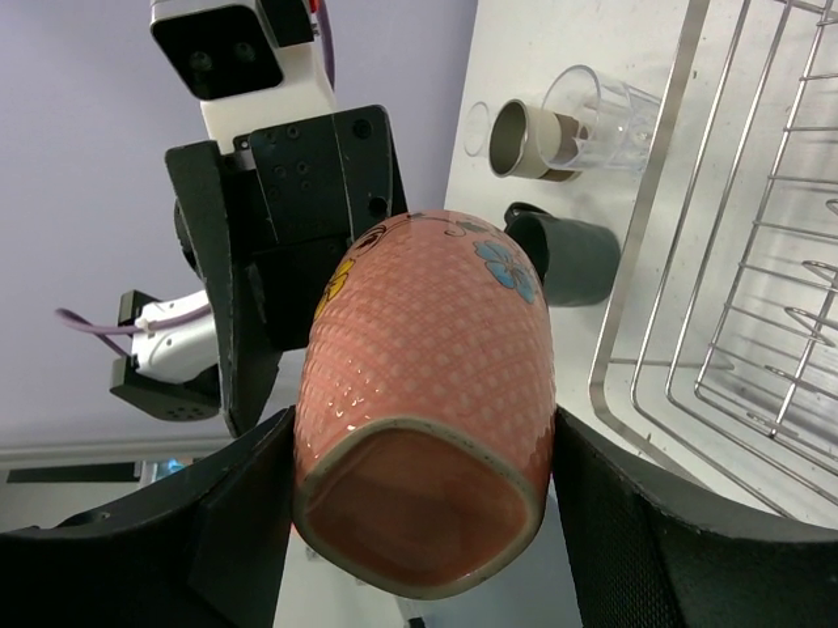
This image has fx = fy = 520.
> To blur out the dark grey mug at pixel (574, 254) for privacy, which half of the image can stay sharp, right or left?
left
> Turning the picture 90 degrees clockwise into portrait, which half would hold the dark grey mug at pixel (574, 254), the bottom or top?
bottom
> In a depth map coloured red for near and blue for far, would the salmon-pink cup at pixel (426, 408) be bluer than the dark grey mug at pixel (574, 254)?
no
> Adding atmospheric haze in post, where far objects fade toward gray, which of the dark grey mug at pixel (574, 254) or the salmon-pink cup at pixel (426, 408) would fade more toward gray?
the dark grey mug
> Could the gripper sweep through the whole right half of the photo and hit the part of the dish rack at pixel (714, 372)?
yes
